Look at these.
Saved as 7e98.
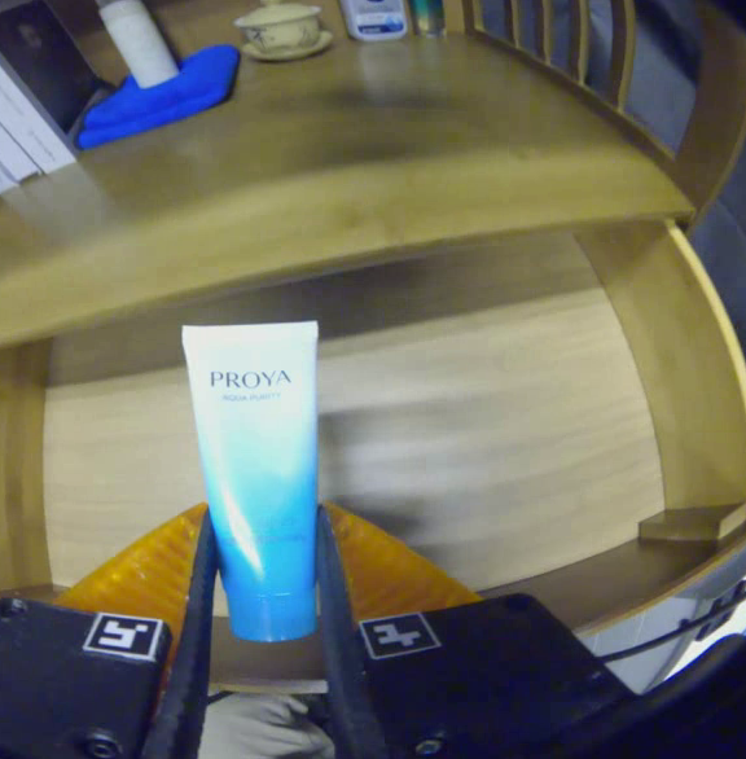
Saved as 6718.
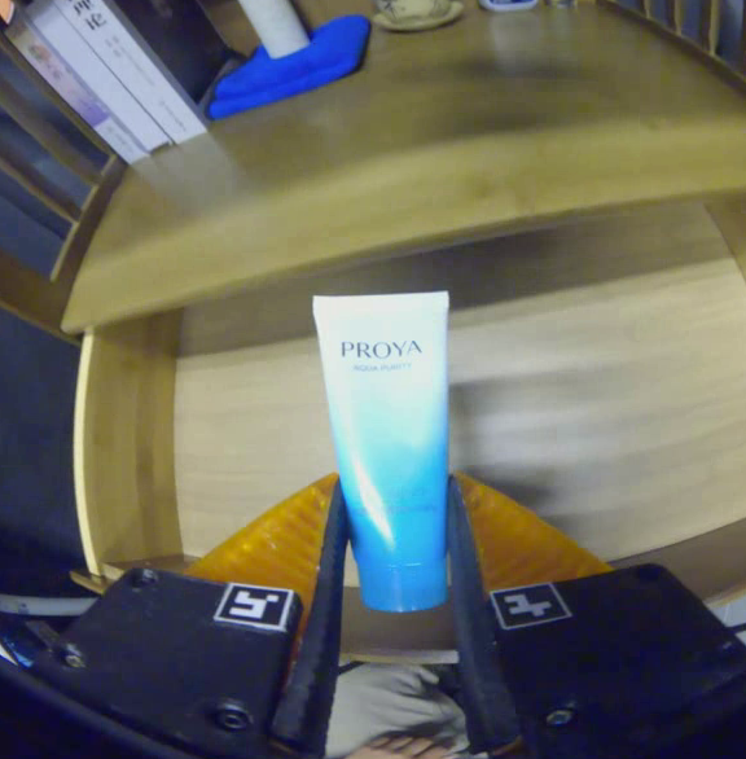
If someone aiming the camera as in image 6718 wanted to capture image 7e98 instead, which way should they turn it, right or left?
right
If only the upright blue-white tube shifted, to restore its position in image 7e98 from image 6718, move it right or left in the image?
left
